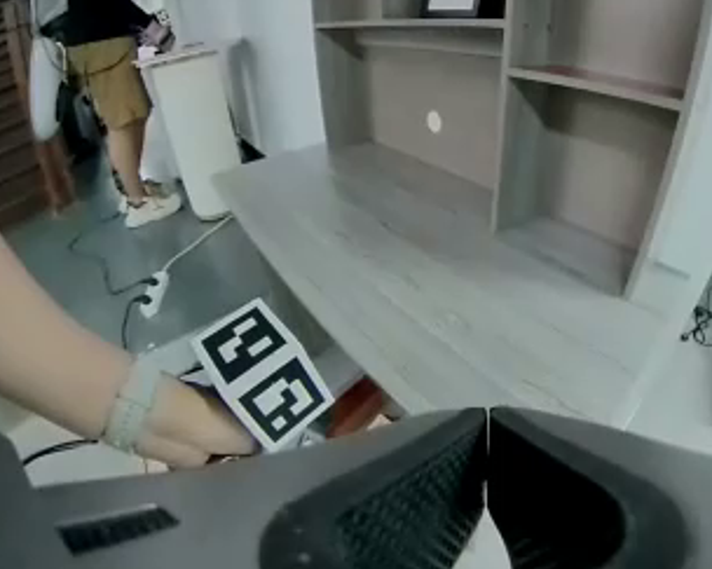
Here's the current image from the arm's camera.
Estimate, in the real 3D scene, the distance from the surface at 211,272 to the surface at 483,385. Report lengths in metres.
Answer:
1.28 meters
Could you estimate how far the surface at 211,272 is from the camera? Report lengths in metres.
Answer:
1.42 meters
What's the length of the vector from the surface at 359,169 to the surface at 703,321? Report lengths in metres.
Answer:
1.54 meters
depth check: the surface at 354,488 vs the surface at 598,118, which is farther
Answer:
the surface at 598,118
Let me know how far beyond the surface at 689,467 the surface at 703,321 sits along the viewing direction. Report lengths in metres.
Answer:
0.98 meters
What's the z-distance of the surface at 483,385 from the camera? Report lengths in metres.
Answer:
0.35 meters
